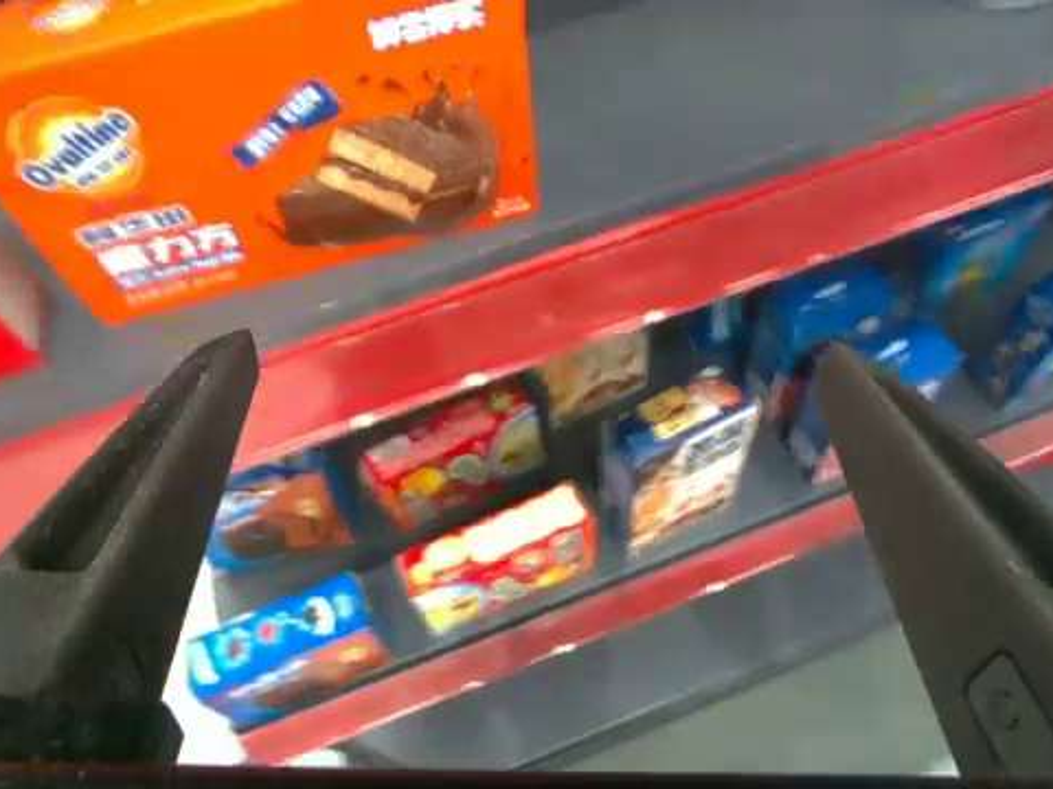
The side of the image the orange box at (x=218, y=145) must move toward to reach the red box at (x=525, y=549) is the right.
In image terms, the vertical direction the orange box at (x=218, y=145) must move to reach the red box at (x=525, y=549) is down.
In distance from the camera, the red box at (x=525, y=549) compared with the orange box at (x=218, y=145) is farther.
